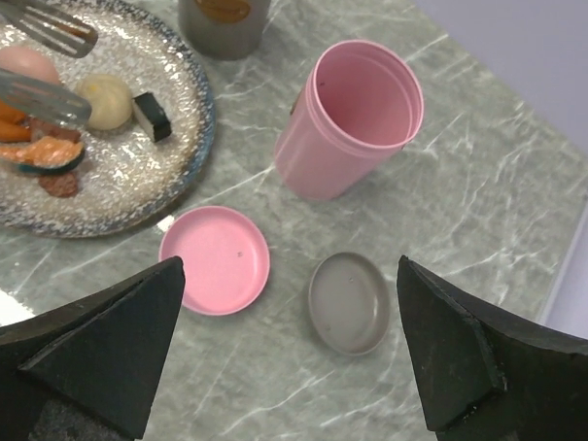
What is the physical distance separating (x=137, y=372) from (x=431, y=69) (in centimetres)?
58.0

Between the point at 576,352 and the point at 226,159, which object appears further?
the point at 226,159

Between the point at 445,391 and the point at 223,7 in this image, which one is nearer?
the point at 445,391

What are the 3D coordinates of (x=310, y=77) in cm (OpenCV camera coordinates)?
(1.4, -12.3, 32.7)

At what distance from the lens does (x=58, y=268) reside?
0.374m

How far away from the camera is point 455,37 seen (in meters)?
0.586

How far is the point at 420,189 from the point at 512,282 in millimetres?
180

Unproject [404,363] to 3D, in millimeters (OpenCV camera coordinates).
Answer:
(130, 169, 446)

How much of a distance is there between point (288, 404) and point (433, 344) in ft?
1.113

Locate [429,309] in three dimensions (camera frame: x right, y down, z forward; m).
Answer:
(0.039, 0.026, 0.109)

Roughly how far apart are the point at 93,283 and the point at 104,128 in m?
0.156

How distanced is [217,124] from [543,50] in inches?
18.49

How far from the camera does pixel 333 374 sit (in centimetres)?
42.1

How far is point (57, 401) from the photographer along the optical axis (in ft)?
0.247

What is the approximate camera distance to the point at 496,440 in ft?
0.246

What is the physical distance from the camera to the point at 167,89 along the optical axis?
43.5 centimetres

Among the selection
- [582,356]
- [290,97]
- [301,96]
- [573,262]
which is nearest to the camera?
[582,356]

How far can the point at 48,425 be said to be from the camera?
74 millimetres

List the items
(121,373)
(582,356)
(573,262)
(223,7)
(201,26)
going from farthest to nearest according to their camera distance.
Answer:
(573,262) > (201,26) > (223,7) > (121,373) > (582,356)

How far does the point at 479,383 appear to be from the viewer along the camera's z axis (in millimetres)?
78

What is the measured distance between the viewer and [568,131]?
597mm

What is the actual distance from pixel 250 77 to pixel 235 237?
0.206 m

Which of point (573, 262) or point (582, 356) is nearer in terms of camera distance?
point (582, 356)
